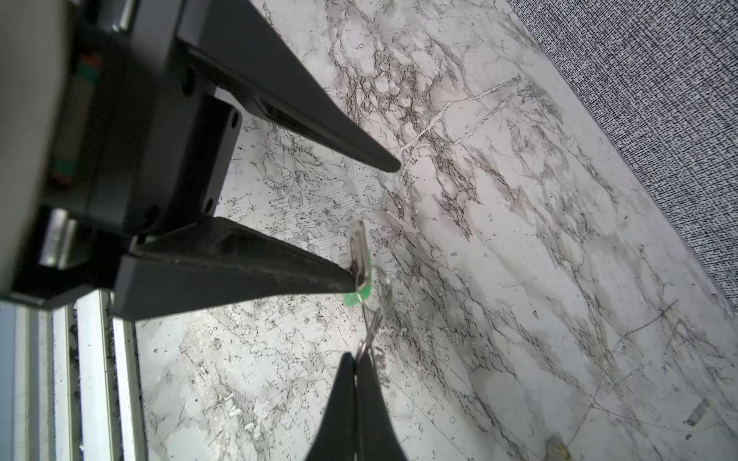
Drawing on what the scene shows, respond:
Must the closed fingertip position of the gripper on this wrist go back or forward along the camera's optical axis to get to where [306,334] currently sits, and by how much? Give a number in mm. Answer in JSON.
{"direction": "forward", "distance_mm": 182}

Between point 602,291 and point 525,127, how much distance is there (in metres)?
0.25

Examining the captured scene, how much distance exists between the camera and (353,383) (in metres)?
0.08

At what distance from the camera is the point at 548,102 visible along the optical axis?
44.3 centimetres

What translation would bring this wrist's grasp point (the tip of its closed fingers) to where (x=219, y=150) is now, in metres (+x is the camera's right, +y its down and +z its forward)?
(-0.058, -0.079, 0.016)

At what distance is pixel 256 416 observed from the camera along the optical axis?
0.25m

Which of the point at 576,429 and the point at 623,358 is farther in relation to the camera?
the point at 623,358

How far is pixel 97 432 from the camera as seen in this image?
0.748ft

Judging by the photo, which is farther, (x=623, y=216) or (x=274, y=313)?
(x=623, y=216)

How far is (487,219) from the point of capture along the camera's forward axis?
13.83 inches

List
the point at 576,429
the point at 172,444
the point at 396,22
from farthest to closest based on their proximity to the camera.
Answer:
the point at 396,22 > the point at 576,429 > the point at 172,444

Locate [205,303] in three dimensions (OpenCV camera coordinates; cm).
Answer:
(-4.9, 2.5, 8.3)

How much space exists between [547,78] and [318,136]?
0.54 m

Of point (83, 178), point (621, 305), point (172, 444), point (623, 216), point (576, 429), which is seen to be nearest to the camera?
point (83, 178)

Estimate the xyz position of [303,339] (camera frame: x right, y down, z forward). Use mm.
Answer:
(-58, 118, 274)

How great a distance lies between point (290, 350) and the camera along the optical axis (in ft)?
0.88

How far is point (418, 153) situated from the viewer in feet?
1.23

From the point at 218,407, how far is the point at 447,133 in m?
0.42

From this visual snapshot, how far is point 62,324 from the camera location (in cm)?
25.2

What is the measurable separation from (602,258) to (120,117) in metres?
0.49

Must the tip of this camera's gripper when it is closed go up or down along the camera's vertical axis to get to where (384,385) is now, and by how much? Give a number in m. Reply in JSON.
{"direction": "down", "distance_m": 0.111}

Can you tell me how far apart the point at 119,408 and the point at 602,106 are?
780 mm

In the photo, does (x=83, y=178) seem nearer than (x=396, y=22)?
Yes

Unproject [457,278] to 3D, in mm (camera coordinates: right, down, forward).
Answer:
(122, 67, 318)

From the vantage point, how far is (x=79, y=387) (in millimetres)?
243

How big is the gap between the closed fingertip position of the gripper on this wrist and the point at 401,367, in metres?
0.21
